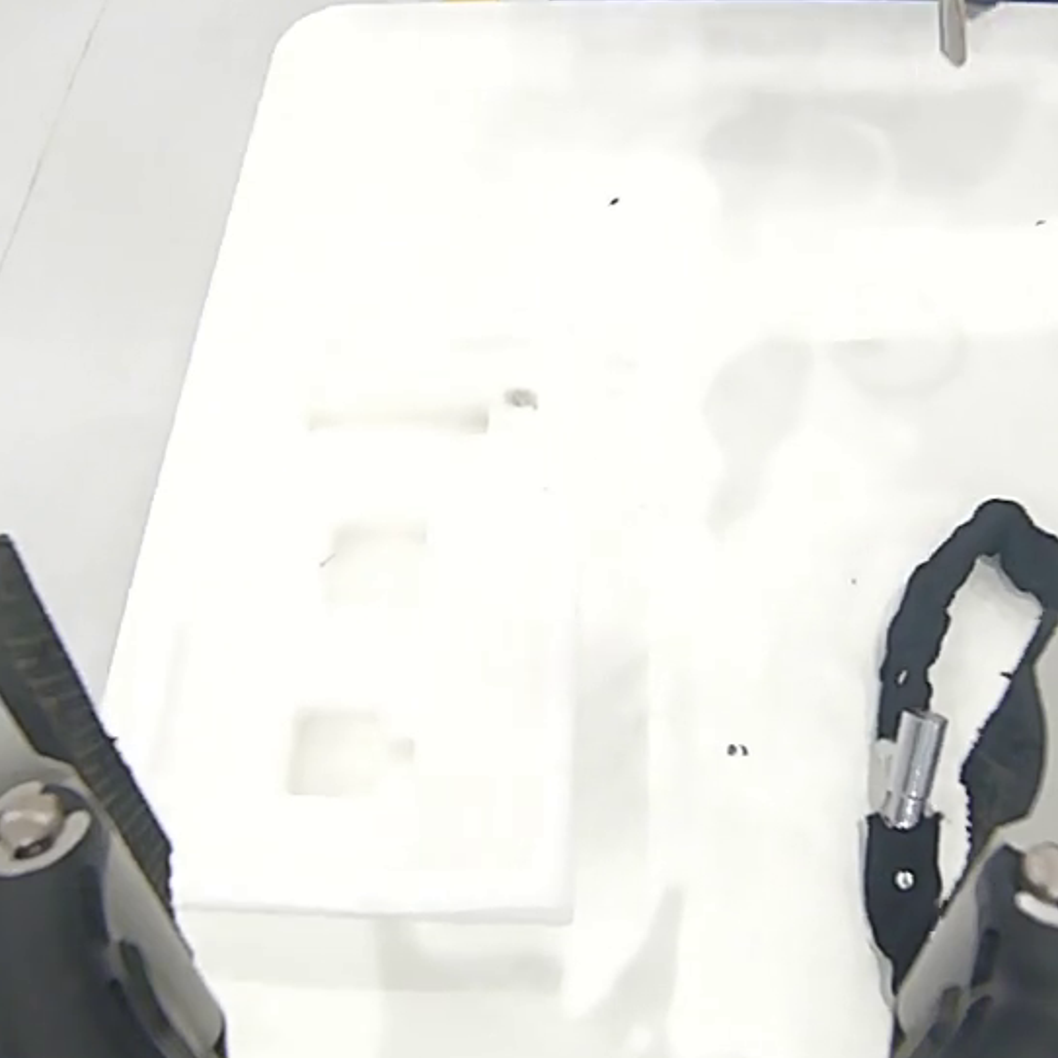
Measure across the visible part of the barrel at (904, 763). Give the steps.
Actual size ≈ 4.8 cm
Opposite edges: (890, 825), (916, 711)
Size in pixels = sqrt((916 - 890)^2 + (825 - 711)^2) = 117 px
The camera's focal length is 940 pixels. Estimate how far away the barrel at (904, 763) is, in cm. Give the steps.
Depth = focal length * actual size / size in pixels = 940 * 4.8 / 117 = 38.6 cm
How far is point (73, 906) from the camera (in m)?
0.08
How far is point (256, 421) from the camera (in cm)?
47.4
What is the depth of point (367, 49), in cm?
63.9
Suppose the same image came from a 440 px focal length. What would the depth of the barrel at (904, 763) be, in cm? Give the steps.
Depth = focal length * actual size / size in pixels = 440 * 4.8 / 117 = 18.1 cm
